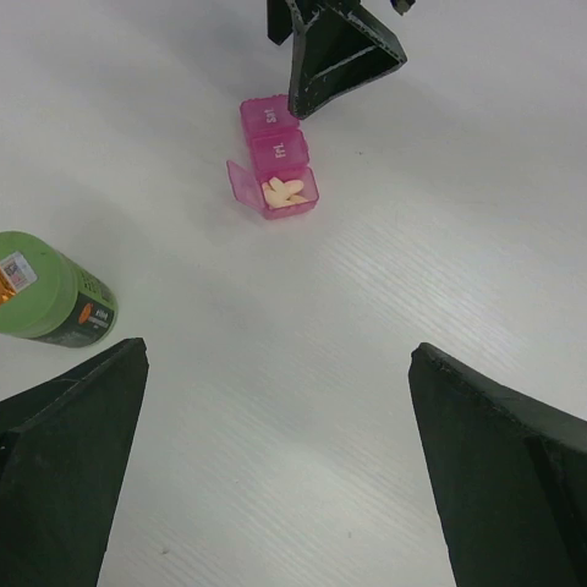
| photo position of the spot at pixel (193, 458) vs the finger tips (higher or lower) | lower |
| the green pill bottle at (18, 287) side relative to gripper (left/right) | left |
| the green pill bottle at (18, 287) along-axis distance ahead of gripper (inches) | 2.5 |
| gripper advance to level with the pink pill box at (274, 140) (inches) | 8.5 |
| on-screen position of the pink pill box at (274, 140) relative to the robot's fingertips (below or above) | above |
